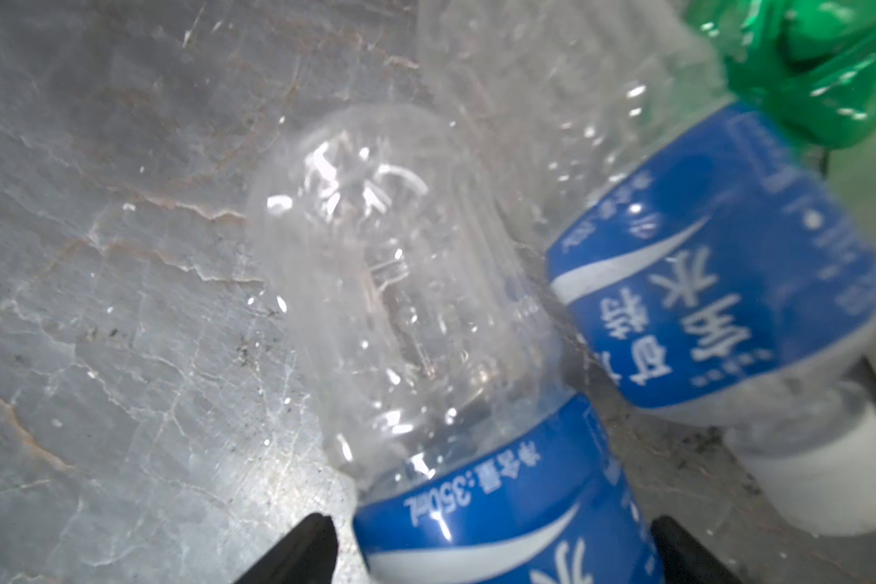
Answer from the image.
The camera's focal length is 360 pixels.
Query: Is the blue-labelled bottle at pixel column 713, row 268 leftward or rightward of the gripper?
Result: right
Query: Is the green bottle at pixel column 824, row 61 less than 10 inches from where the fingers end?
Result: yes
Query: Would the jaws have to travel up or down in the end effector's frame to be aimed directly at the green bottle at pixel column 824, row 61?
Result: up
